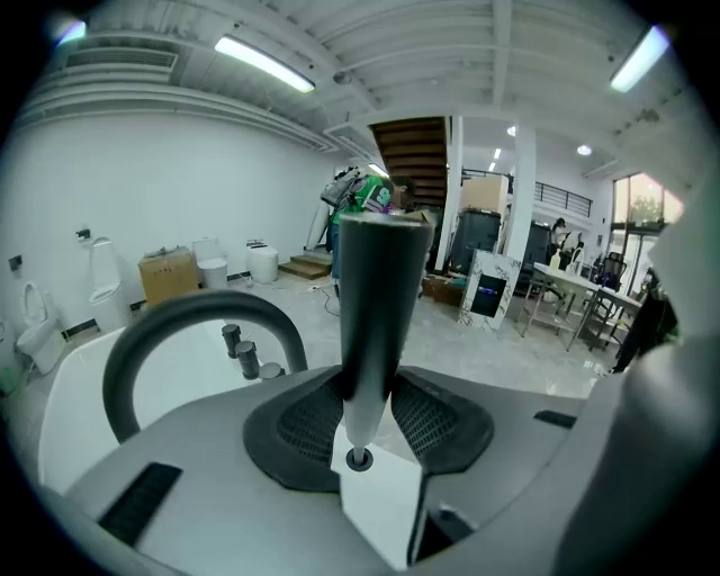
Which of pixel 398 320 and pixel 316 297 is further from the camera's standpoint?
pixel 316 297

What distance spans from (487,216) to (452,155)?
3.146 ft

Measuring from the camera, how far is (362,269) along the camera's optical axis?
0.062 meters

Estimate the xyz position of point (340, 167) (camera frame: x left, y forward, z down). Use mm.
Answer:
(603, 3755, -3007)

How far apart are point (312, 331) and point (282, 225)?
242.3 centimetres

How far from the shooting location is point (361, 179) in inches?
46.93

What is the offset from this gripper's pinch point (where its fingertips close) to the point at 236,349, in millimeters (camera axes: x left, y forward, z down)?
(275, 185, 80)

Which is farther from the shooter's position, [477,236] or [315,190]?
[315,190]

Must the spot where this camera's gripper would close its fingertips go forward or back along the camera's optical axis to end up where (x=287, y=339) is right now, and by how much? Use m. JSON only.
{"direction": "forward", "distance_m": 0.053}

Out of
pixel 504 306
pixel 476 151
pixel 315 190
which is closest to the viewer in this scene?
pixel 504 306

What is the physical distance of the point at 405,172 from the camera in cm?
312.1

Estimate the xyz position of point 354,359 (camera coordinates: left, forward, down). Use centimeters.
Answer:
(0.4, 7.6, 3.5)

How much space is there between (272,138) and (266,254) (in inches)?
82.17

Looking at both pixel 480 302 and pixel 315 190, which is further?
pixel 315 190

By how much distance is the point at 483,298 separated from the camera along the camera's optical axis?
5.136 feet

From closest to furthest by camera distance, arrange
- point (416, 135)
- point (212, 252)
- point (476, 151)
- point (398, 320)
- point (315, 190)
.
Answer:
point (398, 320)
point (212, 252)
point (416, 135)
point (315, 190)
point (476, 151)

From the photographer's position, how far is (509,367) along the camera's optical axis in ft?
3.549

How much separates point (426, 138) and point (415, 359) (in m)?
3.307

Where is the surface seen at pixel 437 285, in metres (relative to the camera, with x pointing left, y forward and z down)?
(-0.994, 2.208, -0.008)

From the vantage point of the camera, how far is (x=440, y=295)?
221.1cm

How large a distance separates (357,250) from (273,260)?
8.859 feet

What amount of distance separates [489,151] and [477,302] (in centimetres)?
622.0

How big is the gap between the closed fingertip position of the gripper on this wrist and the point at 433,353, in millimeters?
1386

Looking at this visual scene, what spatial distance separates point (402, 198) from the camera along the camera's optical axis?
4.416ft

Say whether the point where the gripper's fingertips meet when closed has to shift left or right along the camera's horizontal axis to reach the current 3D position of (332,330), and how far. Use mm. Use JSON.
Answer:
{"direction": "left", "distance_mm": 294}

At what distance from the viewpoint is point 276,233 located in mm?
2874

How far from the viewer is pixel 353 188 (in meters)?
1.200
